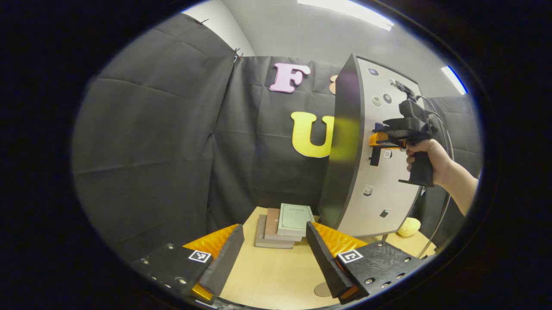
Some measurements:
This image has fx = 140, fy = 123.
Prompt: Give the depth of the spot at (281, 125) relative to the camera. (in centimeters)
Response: 98.9 centimeters.

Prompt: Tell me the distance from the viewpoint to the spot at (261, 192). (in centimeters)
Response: 100.1 centimeters.

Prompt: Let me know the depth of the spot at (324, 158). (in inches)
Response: 36.8 inches.

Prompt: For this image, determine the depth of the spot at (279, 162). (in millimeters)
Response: 972 millimeters.

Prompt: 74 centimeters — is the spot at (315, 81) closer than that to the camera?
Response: No.

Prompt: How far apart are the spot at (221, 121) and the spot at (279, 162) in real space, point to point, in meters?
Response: 0.585 meters.

